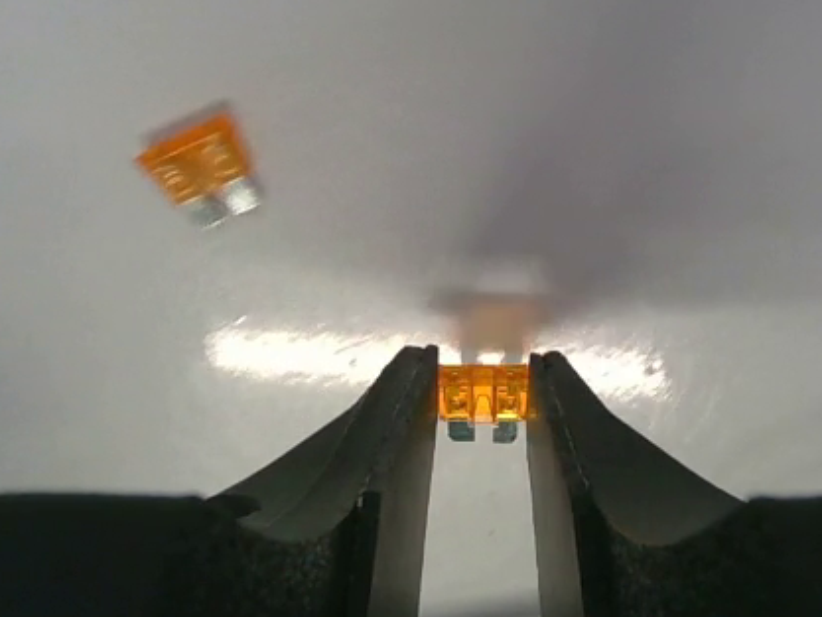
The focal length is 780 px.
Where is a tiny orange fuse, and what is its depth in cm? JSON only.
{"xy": [200, 168], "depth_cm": 14.6}
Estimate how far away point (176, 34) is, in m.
0.136
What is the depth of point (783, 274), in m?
0.150
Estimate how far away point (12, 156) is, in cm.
14.8
